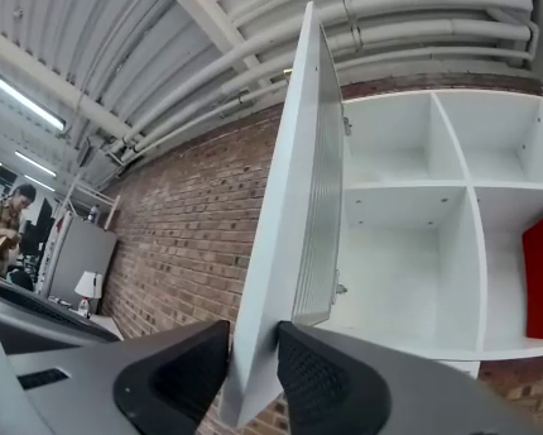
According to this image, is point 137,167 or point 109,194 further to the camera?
point 109,194

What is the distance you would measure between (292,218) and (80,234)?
6.925ft

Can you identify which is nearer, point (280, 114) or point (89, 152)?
point (280, 114)

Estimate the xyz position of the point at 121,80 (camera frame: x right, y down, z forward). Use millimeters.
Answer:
(-1541, -1490, 1441)

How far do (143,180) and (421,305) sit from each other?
2.582m

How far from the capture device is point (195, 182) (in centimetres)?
132.7

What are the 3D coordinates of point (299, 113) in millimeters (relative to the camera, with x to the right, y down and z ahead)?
(23, -82, 142)

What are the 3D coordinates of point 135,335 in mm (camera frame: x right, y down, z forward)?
(-937, 815, 993)

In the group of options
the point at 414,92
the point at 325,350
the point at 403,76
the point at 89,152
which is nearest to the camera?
the point at 325,350

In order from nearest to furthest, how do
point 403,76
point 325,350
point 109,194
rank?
point 325,350
point 403,76
point 109,194

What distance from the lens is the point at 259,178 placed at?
1.014 meters

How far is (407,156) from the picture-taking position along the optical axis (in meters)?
0.599

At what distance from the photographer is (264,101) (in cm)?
126.8

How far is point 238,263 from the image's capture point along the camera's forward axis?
0.847 metres

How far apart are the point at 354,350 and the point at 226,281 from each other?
2.772 ft

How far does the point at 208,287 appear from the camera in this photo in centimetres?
86.7

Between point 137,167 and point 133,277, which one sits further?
point 137,167

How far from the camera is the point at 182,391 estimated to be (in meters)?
0.056

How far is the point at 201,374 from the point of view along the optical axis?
0.224 ft

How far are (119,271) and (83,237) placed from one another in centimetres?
47.6

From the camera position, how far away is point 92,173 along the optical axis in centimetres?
288.8

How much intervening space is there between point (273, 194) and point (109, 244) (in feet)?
7.088

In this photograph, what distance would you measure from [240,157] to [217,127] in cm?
60.0
